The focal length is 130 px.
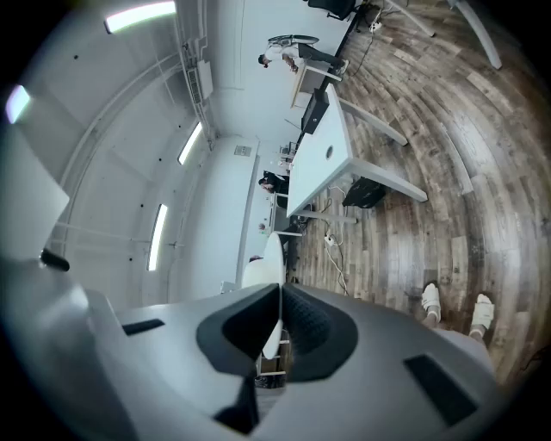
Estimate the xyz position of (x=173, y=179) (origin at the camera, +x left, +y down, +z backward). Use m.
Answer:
(2.518, -0.948, -2.507)

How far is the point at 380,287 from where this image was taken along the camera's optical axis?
2.704 feet

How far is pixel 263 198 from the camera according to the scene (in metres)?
3.737

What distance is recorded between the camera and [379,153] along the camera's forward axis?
0.964 metres

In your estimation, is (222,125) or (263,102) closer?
(263,102)

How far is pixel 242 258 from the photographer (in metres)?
3.210

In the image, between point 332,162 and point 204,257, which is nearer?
point 332,162

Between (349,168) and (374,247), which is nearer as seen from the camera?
(349,168)

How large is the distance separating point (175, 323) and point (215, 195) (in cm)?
384.6

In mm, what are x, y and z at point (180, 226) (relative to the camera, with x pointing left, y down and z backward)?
(2437, 177, -2733)

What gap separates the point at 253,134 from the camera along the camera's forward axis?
3939 mm

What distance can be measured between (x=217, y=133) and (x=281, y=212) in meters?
3.565

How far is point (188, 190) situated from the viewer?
2930mm

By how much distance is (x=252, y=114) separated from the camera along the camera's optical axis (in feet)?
10.498

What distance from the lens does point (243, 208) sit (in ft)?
11.416

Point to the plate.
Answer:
(268, 271)

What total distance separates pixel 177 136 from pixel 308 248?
3892 mm

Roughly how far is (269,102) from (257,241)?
3791 millimetres
